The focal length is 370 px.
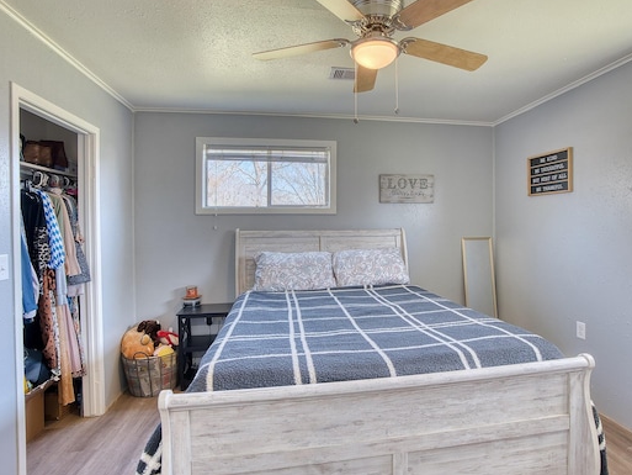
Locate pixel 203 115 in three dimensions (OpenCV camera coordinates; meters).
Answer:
(-1.03, -1.14, 3.48)

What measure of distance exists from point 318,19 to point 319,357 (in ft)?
5.40

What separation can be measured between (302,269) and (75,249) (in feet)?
5.25

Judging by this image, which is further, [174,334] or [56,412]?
[174,334]

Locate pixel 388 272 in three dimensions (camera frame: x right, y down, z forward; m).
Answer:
(0.64, 0.30, 3.15)

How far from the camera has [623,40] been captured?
1.98 meters

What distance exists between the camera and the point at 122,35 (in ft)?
6.90

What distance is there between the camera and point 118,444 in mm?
2392

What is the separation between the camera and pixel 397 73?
8.23 ft

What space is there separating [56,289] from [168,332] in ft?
3.46

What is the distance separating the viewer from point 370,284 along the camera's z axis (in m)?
3.10

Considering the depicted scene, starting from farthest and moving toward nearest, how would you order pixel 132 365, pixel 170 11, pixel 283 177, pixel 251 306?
pixel 283 177
pixel 132 365
pixel 251 306
pixel 170 11

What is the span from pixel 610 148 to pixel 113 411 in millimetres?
4012

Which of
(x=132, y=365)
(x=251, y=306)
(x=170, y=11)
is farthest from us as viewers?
(x=132, y=365)

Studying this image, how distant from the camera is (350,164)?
3601 mm

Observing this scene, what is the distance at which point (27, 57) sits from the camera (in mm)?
2028

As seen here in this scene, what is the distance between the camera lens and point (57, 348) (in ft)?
8.09

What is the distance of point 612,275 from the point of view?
2.36 m

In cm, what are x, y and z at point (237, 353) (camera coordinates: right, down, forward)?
(-32, 48, 154)

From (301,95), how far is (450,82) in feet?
3.85

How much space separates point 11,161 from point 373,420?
6.79 feet

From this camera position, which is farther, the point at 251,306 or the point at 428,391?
the point at 251,306

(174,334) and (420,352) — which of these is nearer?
(420,352)
